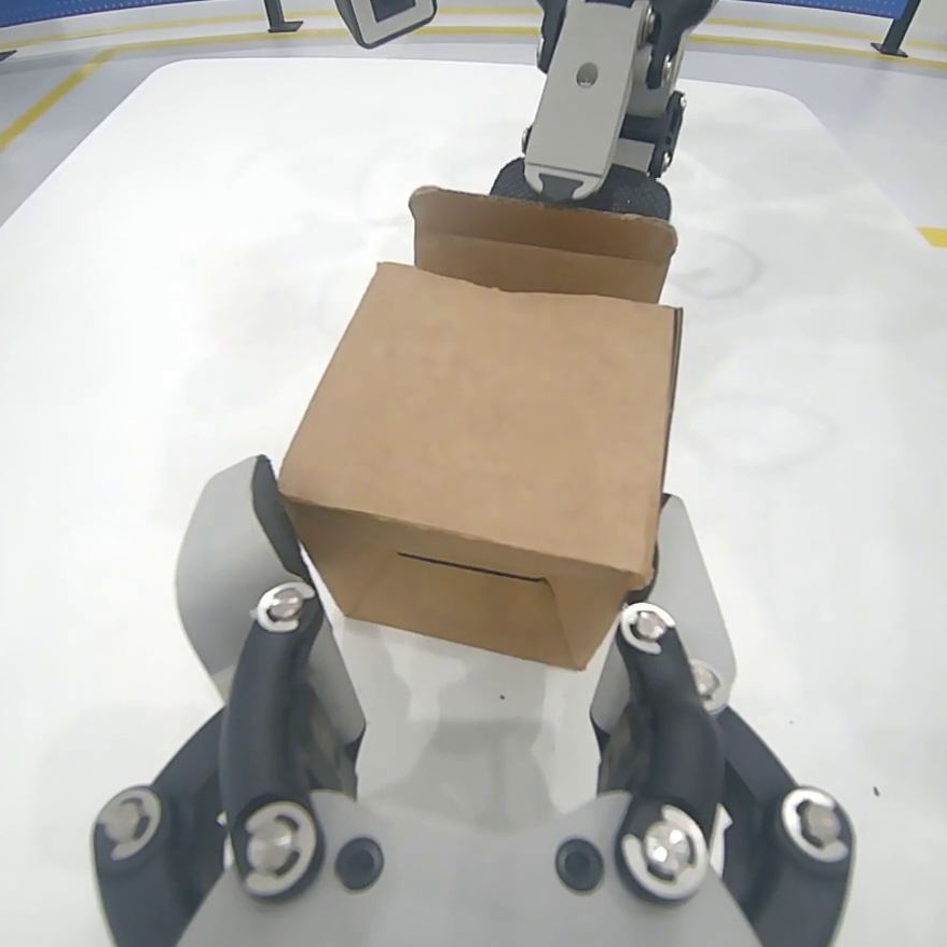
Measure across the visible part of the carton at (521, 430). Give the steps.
True span ≈ 8.0 cm
Opposite edges: (312, 401), (665, 450)
Span in pixels = sqrt((665 - 312)^2 + (450 - 401)^2) = 356 px
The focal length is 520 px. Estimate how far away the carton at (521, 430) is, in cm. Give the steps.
Distance from the camera = focal length * true span / span in pixels = 520 * 8.0 / 356 = 11.7 cm
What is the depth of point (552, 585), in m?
0.11
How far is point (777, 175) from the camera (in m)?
0.36
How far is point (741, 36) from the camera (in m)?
2.28
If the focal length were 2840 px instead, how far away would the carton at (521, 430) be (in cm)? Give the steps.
Distance from the camera = focal length * true span / span in pixels = 2840 * 8.0 / 356 = 63.8 cm
